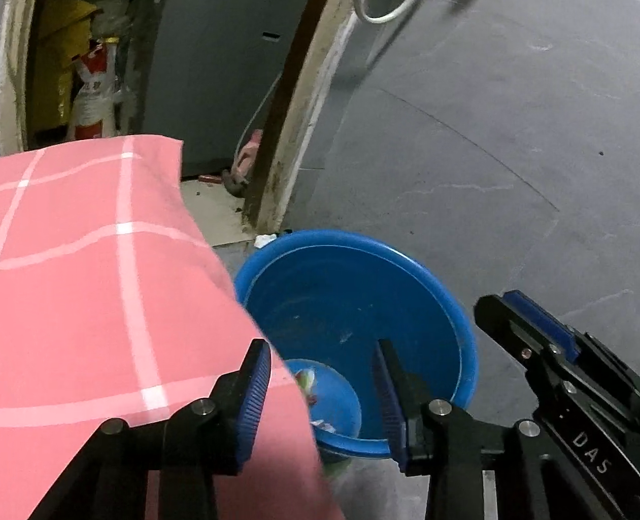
**Question:** What is the distance between the spot at pixel <77, 244> and the spot at pixel <164, 54>, measured point to point in centimetres? A rough figure will do. Digits only.
**Answer:** 87

**Question:** What is the distance between the spot at pixel <79, 306> and the spot at pixel <79, 155>, measured point to point in centimetres? A rough figure will do. Digits only.
**Answer:** 18

**Question:** What is the distance between the spot at pixel <292, 150> and the spot at pixel <109, 278>, measured point to point in centimetres? A rough figure will do. Digits only.
**Answer:** 77

